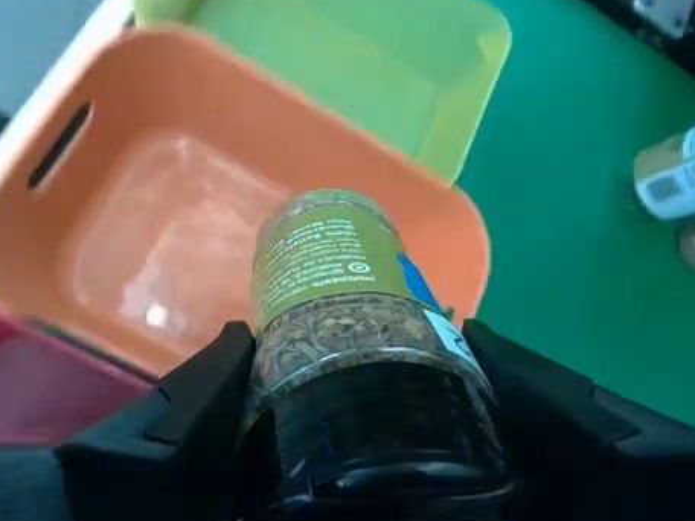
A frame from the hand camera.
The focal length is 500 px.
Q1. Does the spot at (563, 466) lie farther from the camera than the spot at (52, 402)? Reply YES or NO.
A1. NO.

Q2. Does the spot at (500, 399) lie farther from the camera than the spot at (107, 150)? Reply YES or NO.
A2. NO.

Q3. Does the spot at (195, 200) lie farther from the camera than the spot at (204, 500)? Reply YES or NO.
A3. YES.

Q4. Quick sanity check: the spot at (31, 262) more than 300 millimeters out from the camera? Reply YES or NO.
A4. NO.

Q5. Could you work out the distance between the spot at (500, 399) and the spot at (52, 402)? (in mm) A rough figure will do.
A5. The spot at (52, 402) lies at a distance from the spot at (500, 399) of about 239 millimeters.

